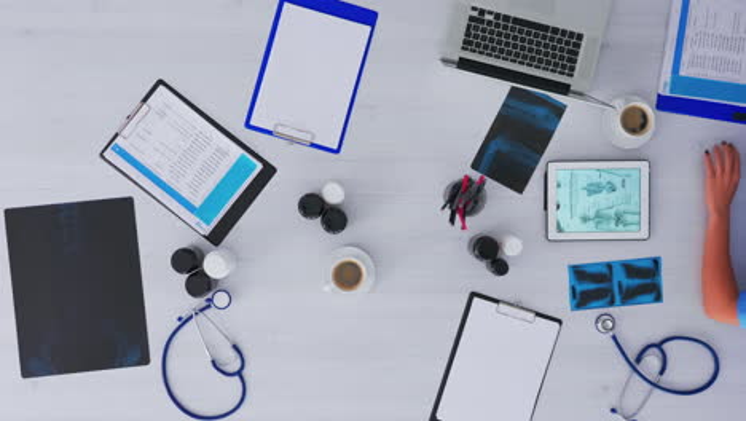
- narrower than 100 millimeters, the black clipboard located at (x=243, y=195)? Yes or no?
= no
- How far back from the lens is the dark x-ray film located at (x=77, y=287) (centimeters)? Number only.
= 169.3
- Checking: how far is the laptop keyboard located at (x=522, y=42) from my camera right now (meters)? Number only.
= 1.685
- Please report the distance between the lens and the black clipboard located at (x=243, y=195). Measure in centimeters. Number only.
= 170.3
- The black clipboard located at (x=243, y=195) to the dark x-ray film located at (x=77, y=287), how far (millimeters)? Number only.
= 440
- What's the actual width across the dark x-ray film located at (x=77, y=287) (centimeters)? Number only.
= 29.8
